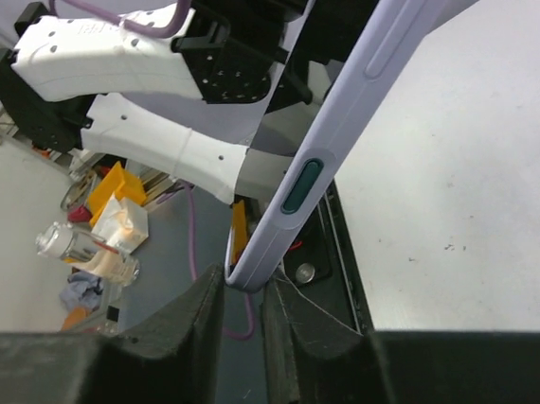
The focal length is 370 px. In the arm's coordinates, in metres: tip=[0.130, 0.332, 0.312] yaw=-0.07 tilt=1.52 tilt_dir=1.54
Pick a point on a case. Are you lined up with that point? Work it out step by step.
Case: at (349, 114)
Where the gripper would land, going straight down: (456, 402)
Gap right in the image: about 0.067 m (as if seen from straight overhead; perspective puts the point's pixel left of the landing spot)
Gap up in the image: about -0.001 m
Image right, in the arm's axes = (cos(yaw), sin(yaw)) = (cos(-0.07), sin(-0.07)) = (0.998, -0.070)
Image up, in the arm's axes = (-sin(yaw), cos(yaw)) = (0.070, 0.998)
Move = gap right * image right + gap up * image up = 0.067 * (0.998, -0.070) + (-0.001) * (0.070, 0.998) = (0.067, -0.006) m
Goal = tip + move = (0.130, 0.332) + (0.067, -0.006) = (0.197, 0.326) m
Length of the move = sqrt(0.067^2 + (-0.006)^2) = 0.067 m
Lined up (within 0.02 m)? 0.067 >= 0.02, so no
